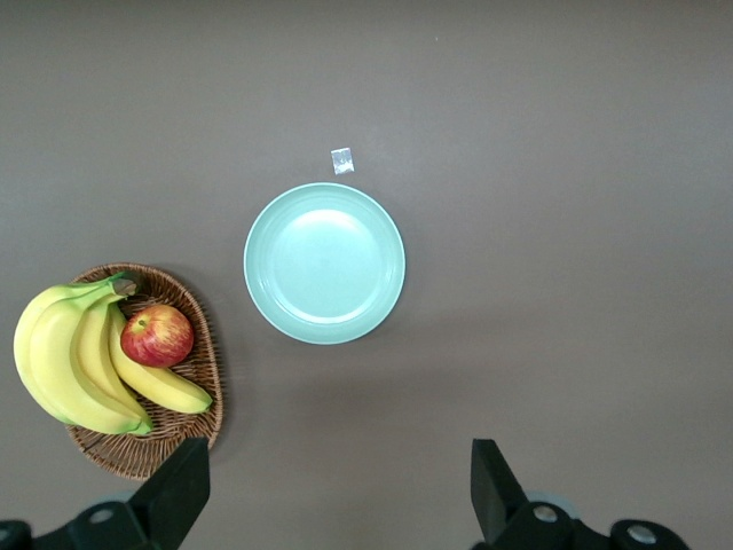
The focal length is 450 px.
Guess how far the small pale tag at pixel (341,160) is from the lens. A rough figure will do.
The z-distance from the camera to the small pale tag at pixel (341,160) is 554 mm.

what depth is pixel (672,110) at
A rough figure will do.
Pixel (672,110) appears at a camera distance of 546 mm.

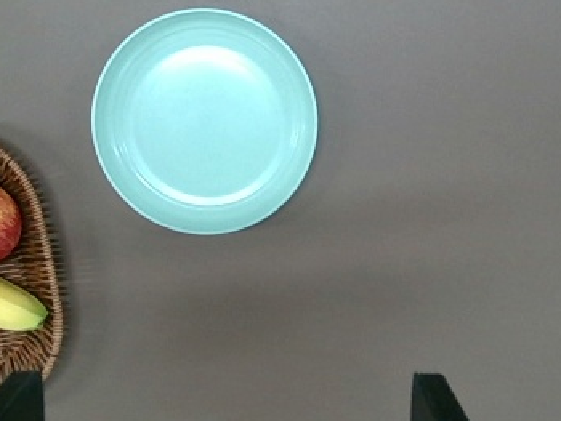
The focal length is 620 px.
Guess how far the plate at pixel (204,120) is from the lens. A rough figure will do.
The z-distance from the camera to the plate at pixel (204,120) is 553 mm.

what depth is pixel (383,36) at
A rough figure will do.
Pixel (383,36) appears at a camera distance of 547 mm.

